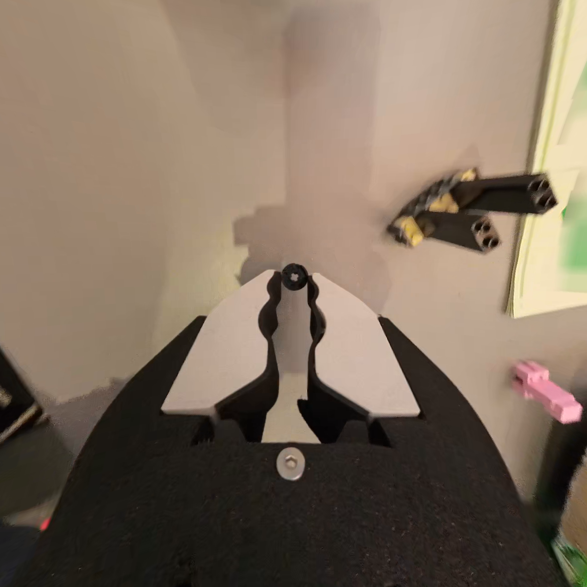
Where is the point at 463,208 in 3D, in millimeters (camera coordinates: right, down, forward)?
(98, -49, 141)

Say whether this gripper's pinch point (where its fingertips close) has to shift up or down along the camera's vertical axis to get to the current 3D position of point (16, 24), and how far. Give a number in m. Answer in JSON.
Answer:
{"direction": "up", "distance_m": 0.117}

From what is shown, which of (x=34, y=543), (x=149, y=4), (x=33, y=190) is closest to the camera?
(x=149, y=4)

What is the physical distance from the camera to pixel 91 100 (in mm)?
128

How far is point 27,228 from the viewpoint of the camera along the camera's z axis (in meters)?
0.147

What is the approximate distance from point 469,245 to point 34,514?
0.550m

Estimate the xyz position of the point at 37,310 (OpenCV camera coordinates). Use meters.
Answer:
(-0.172, 0.012, 0.166)

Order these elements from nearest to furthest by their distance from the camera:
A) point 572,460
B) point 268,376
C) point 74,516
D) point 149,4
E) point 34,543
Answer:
point 74,516, point 268,376, point 149,4, point 572,460, point 34,543

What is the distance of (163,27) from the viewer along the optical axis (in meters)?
0.120

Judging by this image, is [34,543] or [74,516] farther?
[34,543]

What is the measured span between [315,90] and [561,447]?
1.260 feet

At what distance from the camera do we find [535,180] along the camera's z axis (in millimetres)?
95

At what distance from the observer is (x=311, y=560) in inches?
1.51

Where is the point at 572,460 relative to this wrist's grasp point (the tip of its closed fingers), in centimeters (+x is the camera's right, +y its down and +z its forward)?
(28.8, 18.2, 11.1)

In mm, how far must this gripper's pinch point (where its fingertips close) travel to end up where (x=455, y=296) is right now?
124

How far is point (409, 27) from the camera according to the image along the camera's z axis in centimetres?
12.5

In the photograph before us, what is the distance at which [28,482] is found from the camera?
0.969 feet

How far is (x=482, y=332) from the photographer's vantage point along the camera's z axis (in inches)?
7.56

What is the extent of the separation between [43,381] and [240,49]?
256 mm

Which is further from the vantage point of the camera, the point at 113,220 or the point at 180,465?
the point at 113,220

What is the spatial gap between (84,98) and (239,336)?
15.2 centimetres

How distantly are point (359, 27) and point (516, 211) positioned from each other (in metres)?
0.119

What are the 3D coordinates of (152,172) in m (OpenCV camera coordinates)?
(-0.081, -0.069, 0.141)

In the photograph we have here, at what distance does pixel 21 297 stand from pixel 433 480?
0.780 ft

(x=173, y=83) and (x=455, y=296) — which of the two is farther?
(x=455, y=296)

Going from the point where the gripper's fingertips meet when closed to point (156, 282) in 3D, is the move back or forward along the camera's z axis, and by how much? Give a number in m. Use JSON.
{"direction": "forward", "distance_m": 0.020}

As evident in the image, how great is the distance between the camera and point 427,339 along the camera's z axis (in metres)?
0.191
